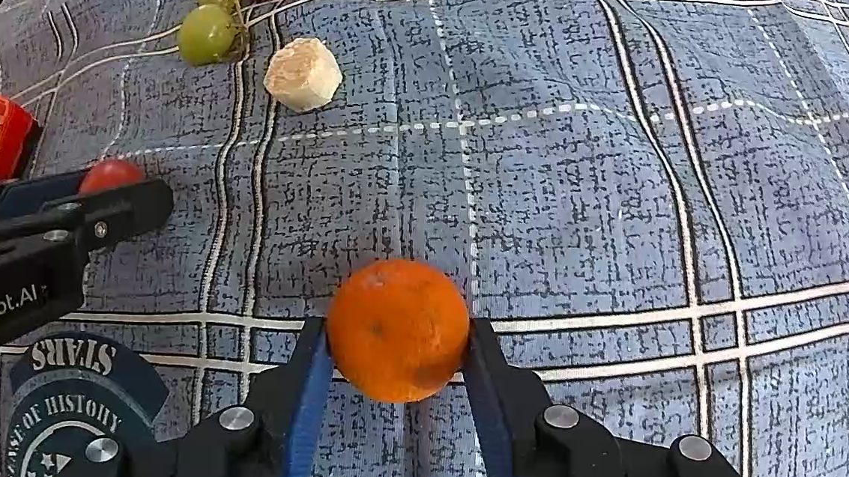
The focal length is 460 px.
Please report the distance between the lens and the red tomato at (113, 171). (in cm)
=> ~15.0 cm.
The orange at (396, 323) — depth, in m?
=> ~0.104 m.
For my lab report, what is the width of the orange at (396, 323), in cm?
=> ~3.4 cm.
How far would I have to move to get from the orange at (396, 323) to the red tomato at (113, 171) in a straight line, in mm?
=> ~122 mm.
